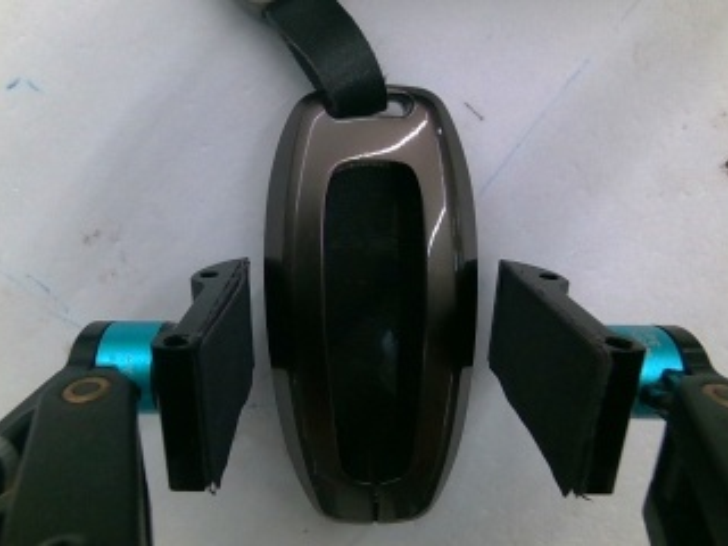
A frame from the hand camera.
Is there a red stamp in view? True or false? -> False.
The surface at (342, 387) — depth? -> Around 9.5 centimetres.
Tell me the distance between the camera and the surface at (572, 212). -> Around 11.0 centimetres.
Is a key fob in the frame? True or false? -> True.
